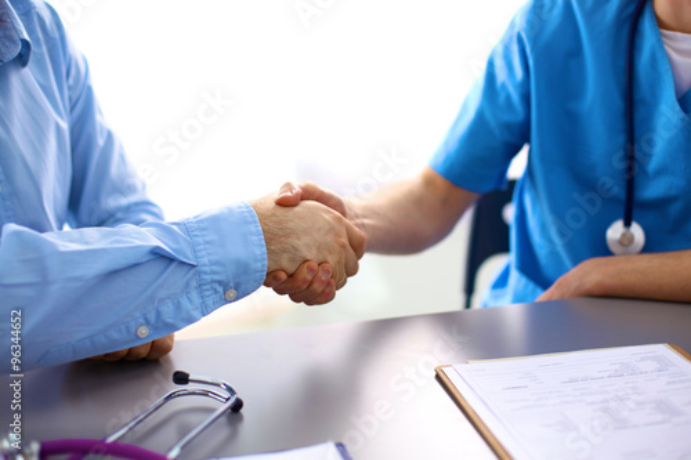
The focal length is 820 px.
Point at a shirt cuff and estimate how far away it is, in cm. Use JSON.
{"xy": [228, 253], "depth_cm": 84.2}
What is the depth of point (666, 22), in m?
1.056
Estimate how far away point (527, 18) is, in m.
1.125
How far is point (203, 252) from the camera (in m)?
0.830
